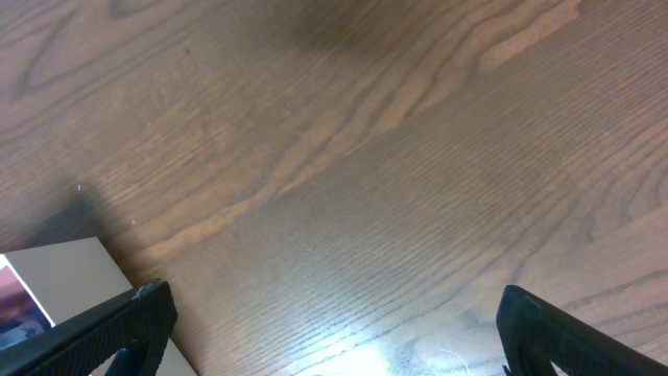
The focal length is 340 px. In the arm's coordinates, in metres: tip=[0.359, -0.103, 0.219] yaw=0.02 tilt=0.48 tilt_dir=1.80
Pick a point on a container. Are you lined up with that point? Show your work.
Container: pixel (52, 282)
Going straight down, the gripper lands at: (358, 234)
Error right in the image ~ -0.250 m
Error up in the image ~ -0.039 m
Image right, in the arm's axes = (cos(yaw), sin(yaw)) = (cos(0.02), sin(0.02)) = (1.000, 0.020)
Image up, in the arm's axes = (-sin(yaw), cos(yaw)) = (-0.020, 1.000)
Move = error right * image right + error up * image up = -0.250 * (1.000, 0.020) + (-0.039) * (-0.020, 1.000) = (-0.249, -0.044) m
Target = tip + move = (0.359, -0.103) + (-0.249, -0.044) = (0.110, -0.147) m
Distance to move = sqrt((-0.249)**2 + (-0.044)**2) = 0.253 m
Lined up (within 0.02 m)? 0.253 >= 0.02, so no
